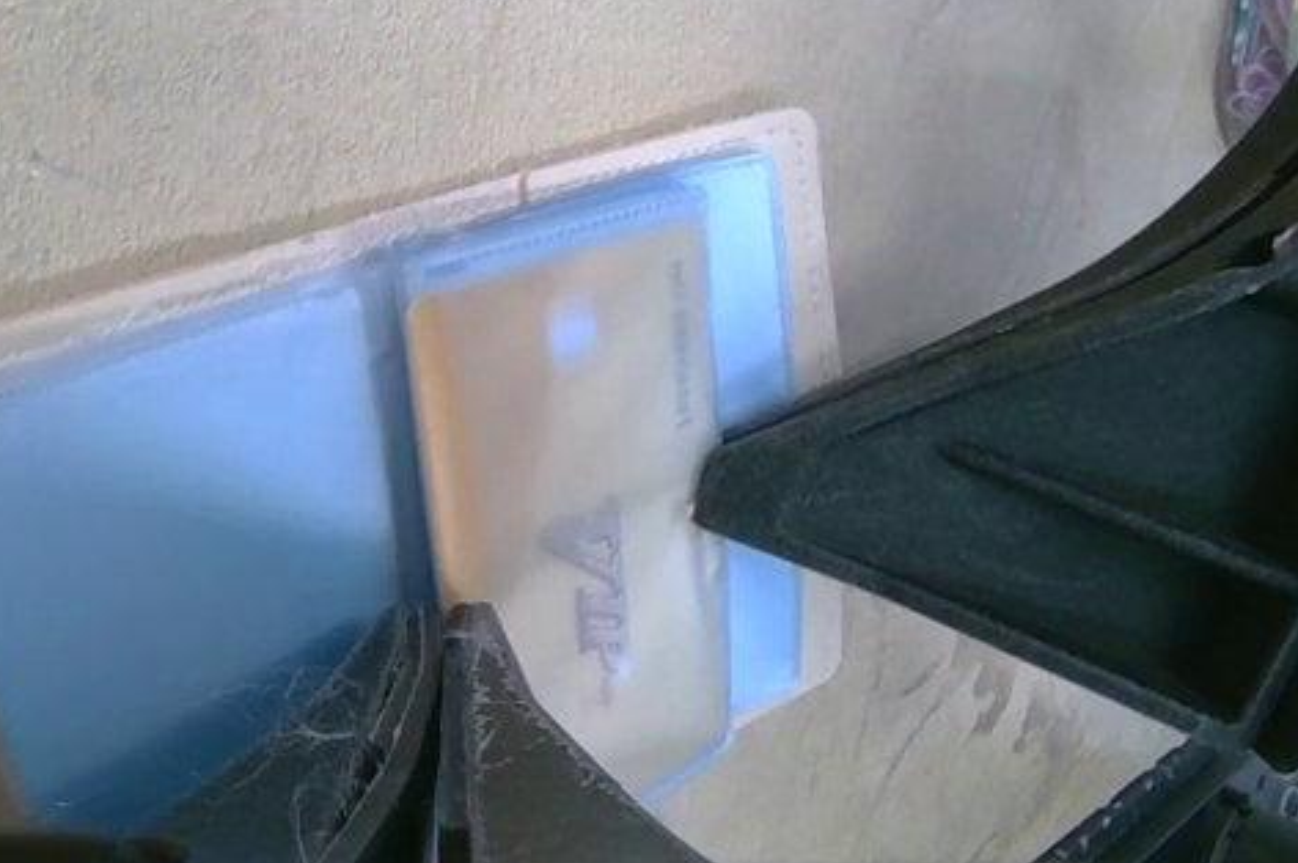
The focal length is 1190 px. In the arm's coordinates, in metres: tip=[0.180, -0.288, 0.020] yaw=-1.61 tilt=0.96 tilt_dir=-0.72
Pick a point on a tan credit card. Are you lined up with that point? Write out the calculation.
Tan credit card: at (562, 353)
Where the gripper would land if lowered straight down: (385, 613)
Gap right in the picture ≈ 0.024 m
Gap up in the picture ≈ 0.034 m
Picture right, in the arm's axes = (cos(yaw), sin(yaw)) = (cos(-1.61), sin(-1.61)) = (-0.039, -0.999)
Picture up, in the arm's axes = (-sin(yaw), cos(yaw)) = (0.999, -0.039)
Move = gap right × picture right + gap up × picture up = 0.024 × (-0.039, -0.999) + 0.034 × (0.999, -0.039) = (0.033, -0.025) m
Goal = tip + move = (0.180, -0.288) + (0.033, -0.025) = (0.213, -0.313) m
Length of the move = √(0.033² + (-0.025)²) = 0.041 m
Lined up (within 0.02 m)? 0.041 ≥ 0.02, so no
